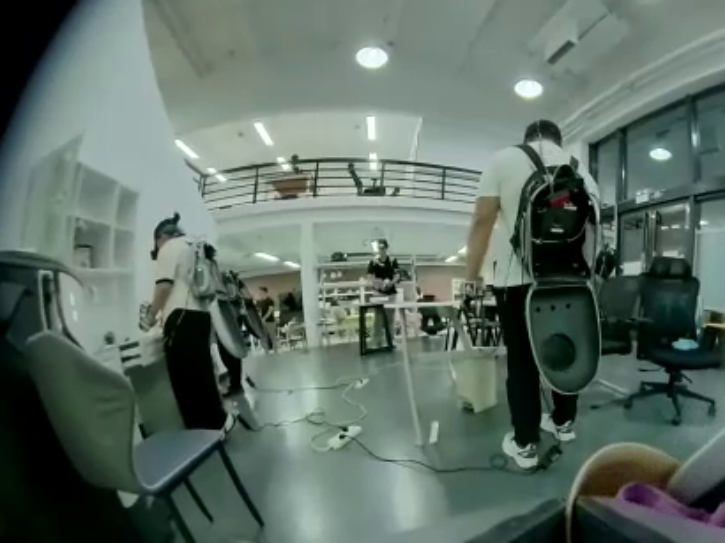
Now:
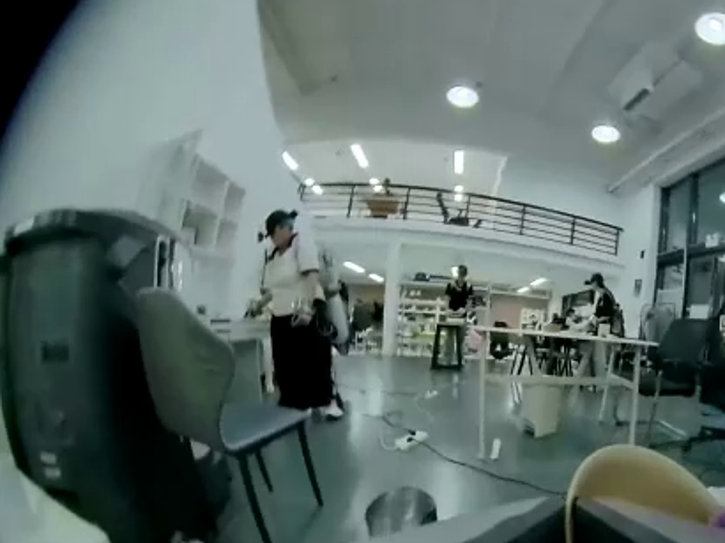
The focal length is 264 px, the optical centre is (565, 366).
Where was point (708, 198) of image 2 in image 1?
[637, 154]
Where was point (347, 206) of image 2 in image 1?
[252, 190]
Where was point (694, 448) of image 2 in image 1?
[635, 405]
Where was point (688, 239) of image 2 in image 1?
[618, 196]
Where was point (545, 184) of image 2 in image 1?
[466, 145]
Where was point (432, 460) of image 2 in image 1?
[365, 458]
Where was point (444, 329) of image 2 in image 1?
[371, 310]
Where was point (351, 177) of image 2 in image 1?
[255, 159]
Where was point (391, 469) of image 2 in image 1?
[327, 473]
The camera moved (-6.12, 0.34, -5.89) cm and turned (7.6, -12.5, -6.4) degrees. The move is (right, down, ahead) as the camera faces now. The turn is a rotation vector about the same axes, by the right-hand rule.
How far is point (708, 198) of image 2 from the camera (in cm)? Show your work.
Same point in image 1: (637, 154)
Lens distortion: too large to triangulate
Depth by eye ≈ 421.6 cm
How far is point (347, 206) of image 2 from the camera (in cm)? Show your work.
Same point in image 1: (252, 190)
Lens distortion: too large to triangulate
Depth by eye ≈ 380.5 cm
